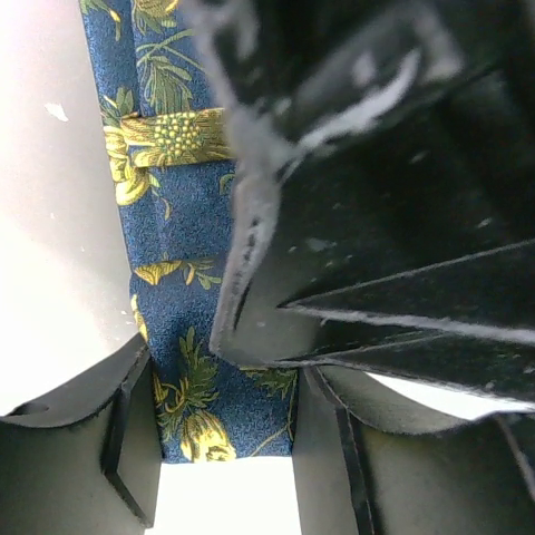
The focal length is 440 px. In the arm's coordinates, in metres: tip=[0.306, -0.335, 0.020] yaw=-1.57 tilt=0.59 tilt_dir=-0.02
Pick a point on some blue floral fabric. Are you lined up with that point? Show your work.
Blue floral fabric: at (222, 411)
Going straight down, the gripper lands at: (226, 324)
Gap right in the image: about -0.001 m
Gap up in the image: about -0.011 m
Image right, in the arm's axes = (cos(yaw), sin(yaw)) = (cos(-1.57), sin(-1.57)) = (0.001, -1.000)
Image up, in the arm's axes = (-sin(yaw), cos(yaw)) = (1.000, 0.001)
Move = gap right * image right + gap up * image up = -0.001 * (0.001, -1.000) + (-0.011) * (1.000, 0.001) = (-0.011, 0.001) m
Goal = tip + move = (0.306, -0.335) + (-0.011, 0.001) = (0.295, -0.334) m
Length of the move = sqrt((-0.011)^2 + 0.001^2) = 0.011 m
Lined up (within 0.02 m)? 0.011 < 0.02, so yes
